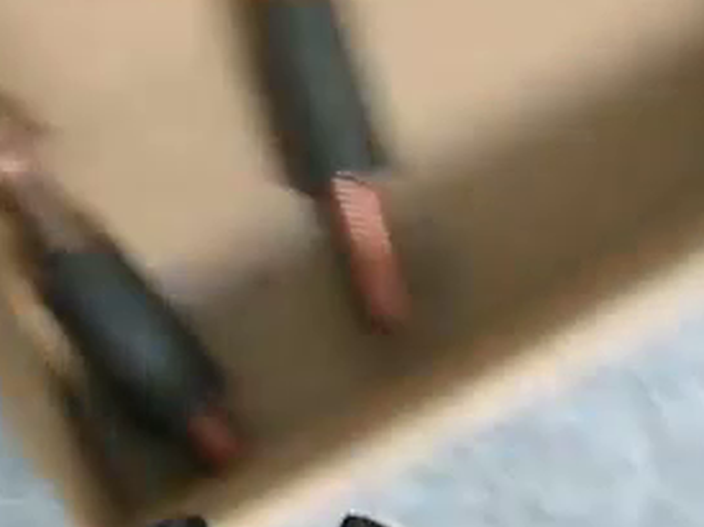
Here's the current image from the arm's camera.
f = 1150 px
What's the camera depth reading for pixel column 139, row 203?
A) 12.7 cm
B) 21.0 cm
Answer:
B
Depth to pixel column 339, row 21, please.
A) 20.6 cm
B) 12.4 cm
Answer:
A
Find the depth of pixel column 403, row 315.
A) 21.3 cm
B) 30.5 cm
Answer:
A
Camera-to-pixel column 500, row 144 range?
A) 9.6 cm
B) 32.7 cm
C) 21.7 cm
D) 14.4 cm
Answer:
C
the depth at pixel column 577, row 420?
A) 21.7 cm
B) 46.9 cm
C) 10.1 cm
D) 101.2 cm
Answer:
A
